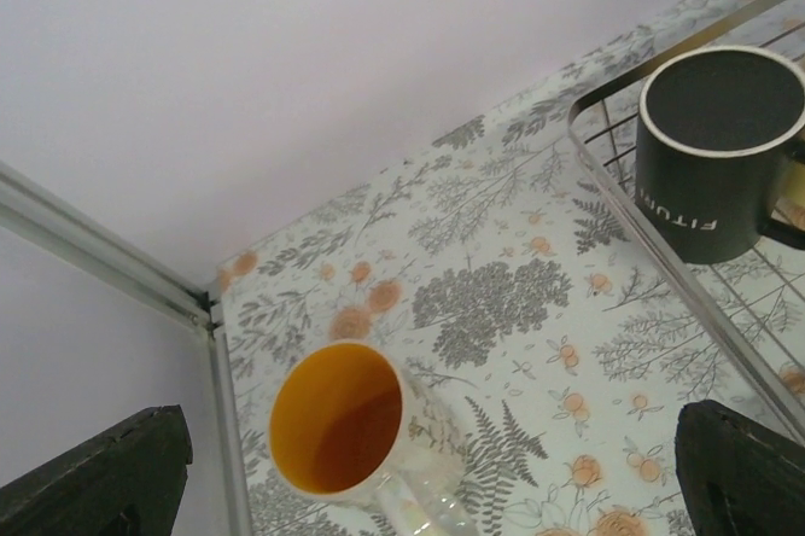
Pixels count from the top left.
(1) Which border of the image, left or right, is farther from the mug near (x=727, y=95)?
Solution: left
(2) Turn this photo upside down. Is the mug then to the right or left of the gripper?
Solution: left
